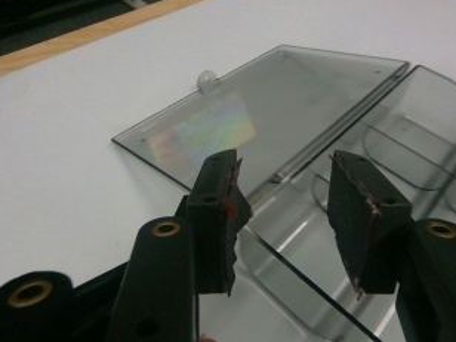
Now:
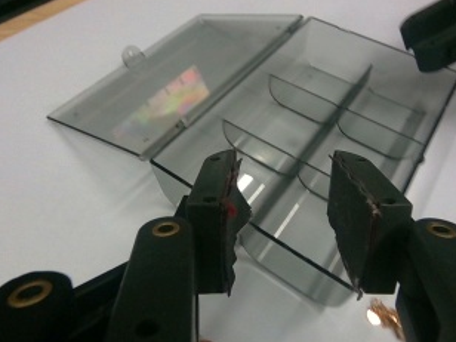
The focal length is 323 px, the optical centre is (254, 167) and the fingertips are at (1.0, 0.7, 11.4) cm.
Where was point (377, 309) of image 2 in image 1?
out of view
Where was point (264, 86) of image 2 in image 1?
[358, 137]
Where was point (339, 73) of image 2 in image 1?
[438, 130]
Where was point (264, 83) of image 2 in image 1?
[359, 134]
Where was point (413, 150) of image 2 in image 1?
out of view
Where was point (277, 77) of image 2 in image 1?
[372, 127]
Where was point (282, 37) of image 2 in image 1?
[384, 85]
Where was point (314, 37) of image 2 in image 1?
[417, 87]
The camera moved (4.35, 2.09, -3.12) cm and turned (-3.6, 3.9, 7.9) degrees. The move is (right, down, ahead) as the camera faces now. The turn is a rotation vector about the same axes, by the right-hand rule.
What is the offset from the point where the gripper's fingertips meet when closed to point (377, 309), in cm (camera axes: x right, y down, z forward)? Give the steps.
Same point in image 1: out of view, so can't triangulate
Estimated depth ≈ 17.4 cm
Right of the camera = (x - centre x) · depth / focal length = (377 - 254) · 17.4 / 323 = 6.6 cm
Down from the camera = (y - centre y) · depth / focal length = (309 - 167) · 17.4 / 323 = 7.6 cm
From the fingertips = (right, down, depth) - fingertips = (6.6, 7.6, 17.4) - (1.0, 0.7, 11.4) = (5.6, 6.9, 6.0) cm
If I closed now, would that point be between the fingertips? no
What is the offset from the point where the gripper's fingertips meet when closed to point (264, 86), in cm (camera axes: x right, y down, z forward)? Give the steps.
Same point in image 1: (358, 137)
Lens distortion: small
Without the rotation = (358, 137) rotated by (3.6, -3.9, -7.9) degrees = (329, 105)
Parallax in x = 329 - 264 = 65 px
Pixels from centre = 329 - 254 = 75 px
Depth = (focal length · move right - pixels from centre · move ahead) / parallax = (323 · 4.35 - 75 · (-3.12)) / 65 = (1405.05 - (-234)) / 65 = 1639.05 / 65 = 25.2 cm
Right of the camera = (x - centre x) · depth / focal length = (264 - 254) · 25.2 / 323 = 0.8 cm
Down from the camera = (y - centre y) · depth / focal length = (86 - 167) · 25.2 / 323 = -6.3 cm
From the fingertips = (right, down, depth) - fingertips = (0.8, -6.3, 25.2) - (1.0, 0.7, 11.4) = (-0.2, -7.0, 13.8) cm
If I closed now, would that point be between the fingertips? no
